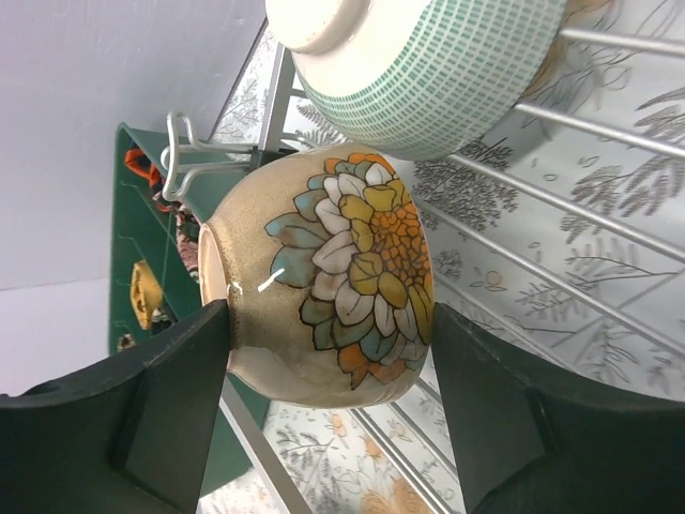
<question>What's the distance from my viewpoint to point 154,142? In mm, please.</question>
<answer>352 mm.</answer>
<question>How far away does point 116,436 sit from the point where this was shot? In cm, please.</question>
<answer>7.1 cm.</answer>
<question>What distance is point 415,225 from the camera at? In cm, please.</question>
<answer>14.6 cm.</answer>
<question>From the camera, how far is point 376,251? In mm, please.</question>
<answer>135 mm.</answer>
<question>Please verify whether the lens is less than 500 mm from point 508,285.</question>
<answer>Yes.</answer>
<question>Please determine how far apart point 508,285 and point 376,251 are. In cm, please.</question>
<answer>9.2 cm.</answer>
